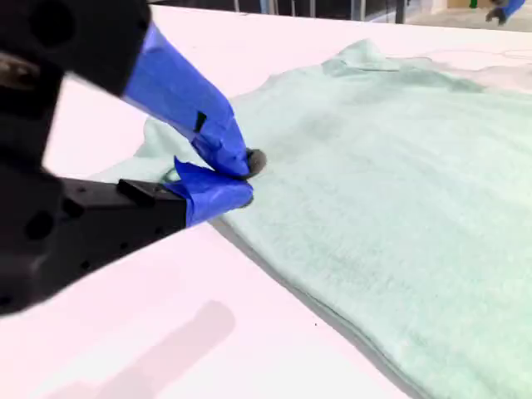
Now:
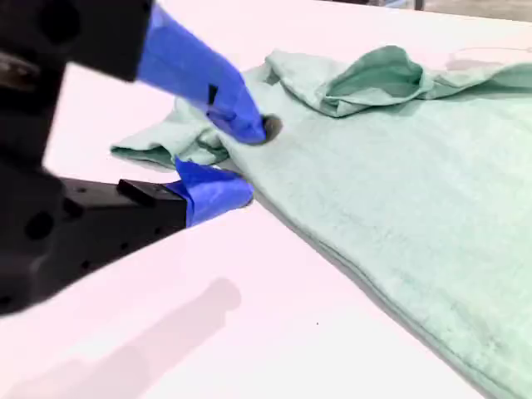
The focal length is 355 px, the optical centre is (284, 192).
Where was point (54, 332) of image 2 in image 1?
[50, 348]
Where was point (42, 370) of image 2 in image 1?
[40, 387]
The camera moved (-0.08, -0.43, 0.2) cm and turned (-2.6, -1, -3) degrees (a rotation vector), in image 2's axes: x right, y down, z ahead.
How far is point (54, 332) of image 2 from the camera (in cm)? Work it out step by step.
Same point in image 1: (50, 348)
Lens distortion: too large to triangulate
Estimated depth ≈ 12.2 cm
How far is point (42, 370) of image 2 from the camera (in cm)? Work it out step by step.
Same point in image 1: (40, 387)
Lens distortion: too large to triangulate
Estimated depth ≈ 11.1 cm
